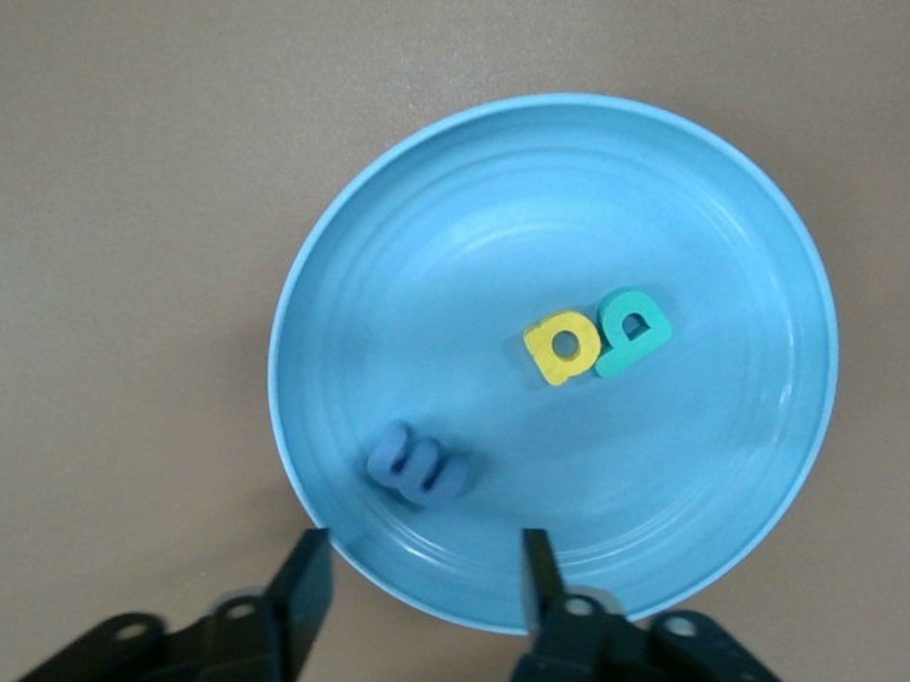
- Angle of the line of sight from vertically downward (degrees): 14°
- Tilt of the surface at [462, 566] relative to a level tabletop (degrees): 28°
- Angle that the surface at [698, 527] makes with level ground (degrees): 33°
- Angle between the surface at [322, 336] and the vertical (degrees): 61°
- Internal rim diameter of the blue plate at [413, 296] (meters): 0.19 m
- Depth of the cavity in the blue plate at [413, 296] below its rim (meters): 0.02 m
